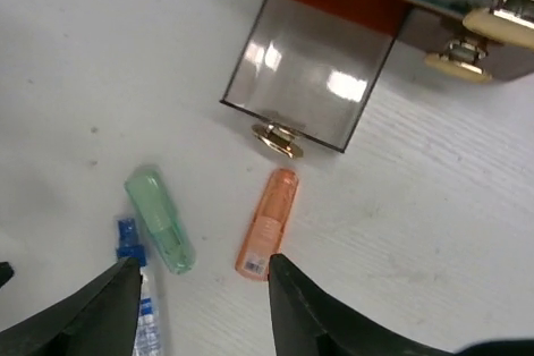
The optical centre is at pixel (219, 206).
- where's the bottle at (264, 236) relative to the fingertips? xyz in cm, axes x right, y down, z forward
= (3.8, 0.2, 17.6)
